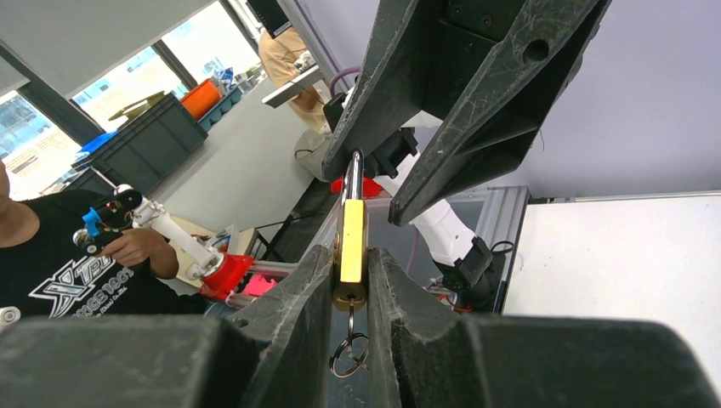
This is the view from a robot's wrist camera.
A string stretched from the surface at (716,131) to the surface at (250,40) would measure 300 centimetres.
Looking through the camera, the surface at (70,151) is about 206 centimetres away.
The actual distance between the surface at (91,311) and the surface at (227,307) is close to 35 centimetres.
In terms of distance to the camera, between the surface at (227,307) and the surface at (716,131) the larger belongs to the surface at (227,307).
